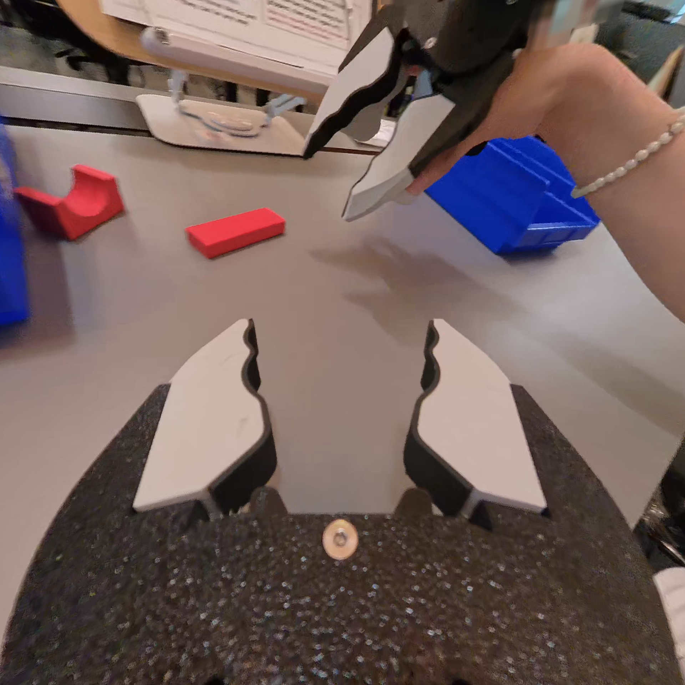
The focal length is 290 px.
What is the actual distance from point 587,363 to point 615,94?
232 mm

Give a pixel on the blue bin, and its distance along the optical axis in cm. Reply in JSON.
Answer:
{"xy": [511, 192], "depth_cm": 36.4}

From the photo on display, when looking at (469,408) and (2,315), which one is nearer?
(469,408)

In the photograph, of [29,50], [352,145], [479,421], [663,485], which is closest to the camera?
[479,421]

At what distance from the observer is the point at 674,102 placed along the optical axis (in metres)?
0.794

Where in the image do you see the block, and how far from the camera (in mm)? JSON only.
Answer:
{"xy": [235, 231], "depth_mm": 264}

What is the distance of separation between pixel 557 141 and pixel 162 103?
51.6 centimetres

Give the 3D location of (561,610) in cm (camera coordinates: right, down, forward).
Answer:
(3.2, 3.9, 4.1)

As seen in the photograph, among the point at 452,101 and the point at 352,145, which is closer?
the point at 452,101

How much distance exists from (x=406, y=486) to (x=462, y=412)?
0.396 ft

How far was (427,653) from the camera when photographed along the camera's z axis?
0.124ft

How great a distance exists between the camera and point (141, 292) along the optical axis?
21.4 centimetres

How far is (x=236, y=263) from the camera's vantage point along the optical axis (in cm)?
26.0

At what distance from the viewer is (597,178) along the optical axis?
22.3 centimetres

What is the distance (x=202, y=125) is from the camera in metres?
0.414

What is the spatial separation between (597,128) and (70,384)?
1.255ft

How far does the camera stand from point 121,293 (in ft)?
0.682

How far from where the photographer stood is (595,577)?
0.048 meters

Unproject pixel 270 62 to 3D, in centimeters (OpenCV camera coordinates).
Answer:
(-7.7, -30.1, 31.0)
